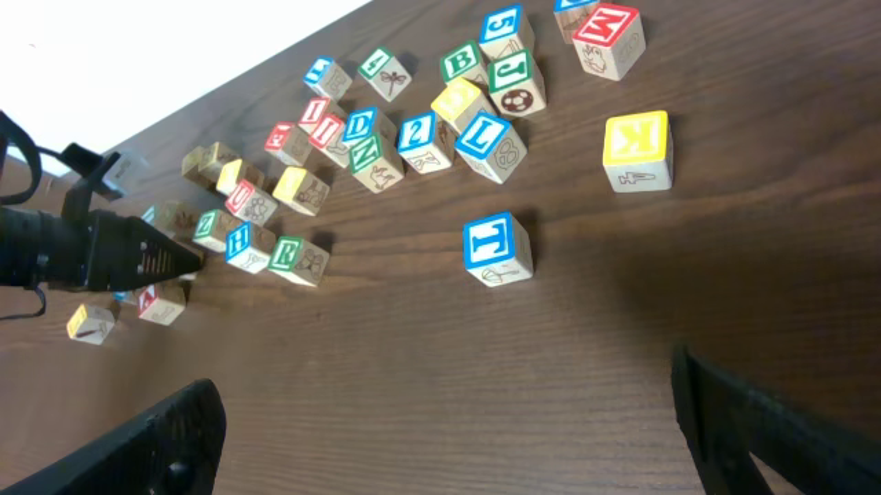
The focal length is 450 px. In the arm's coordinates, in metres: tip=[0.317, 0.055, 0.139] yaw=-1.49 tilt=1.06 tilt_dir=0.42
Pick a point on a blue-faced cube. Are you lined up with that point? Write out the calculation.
Blue-faced cube: at (497, 248)
Where the gripper would land if it went straight down: (598, 464)
Gap right in the picture ≈ -0.028 m
Gap up in the picture ≈ 0.106 m
Picture right, in the arm's axes = (cos(yaw), sin(yaw)) = (cos(-1.49), sin(-1.49)) = (0.081, -0.997)
Picture up, in the arm's axes = (-sin(yaw), cos(yaw)) = (0.997, 0.081)
Move = gap right * picture right + gap up * picture up = -0.028 * (0.081, -0.997) + 0.106 * (0.997, 0.081) = (0.103, 0.037) m
Goal = tip + move = (0.317, 0.055) + (0.103, 0.037) = (0.420, 0.092) m
Distance to move = sqrt(0.103^2 + 0.037^2) = 0.109 m
Lined up (within 0.02 m)? 0.109 >= 0.02, so no
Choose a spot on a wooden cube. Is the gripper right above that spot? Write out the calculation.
Wooden cube: at (638, 150)
Where the gripper would land if it went straight down: (598, 464)
Gap right in the picture ≈ 0.052 m
Gap up in the picture ≈ 0.138 m
Picture right, in the arm's axes = (cos(yaw), sin(yaw)) = (cos(-1.49), sin(-1.49)) = (0.081, -0.997)
Picture up, in the arm's axes = (-sin(yaw), cos(yaw)) = (0.997, 0.081)
Move = gap right * picture right + gap up * picture up = 0.052 * (0.081, -0.997) + 0.138 * (0.997, 0.081) = (0.142, -0.041) m
Goal = tip + move = (0.317, 0.055) + (0.142, -0.041) = (0.459, 0.014) m
Distance to move = sqrt(0.142^2 + (-0.041)^2) = 0.148 m
Lined up (within 0.02 m)? 0.148 >= 0.02, so no
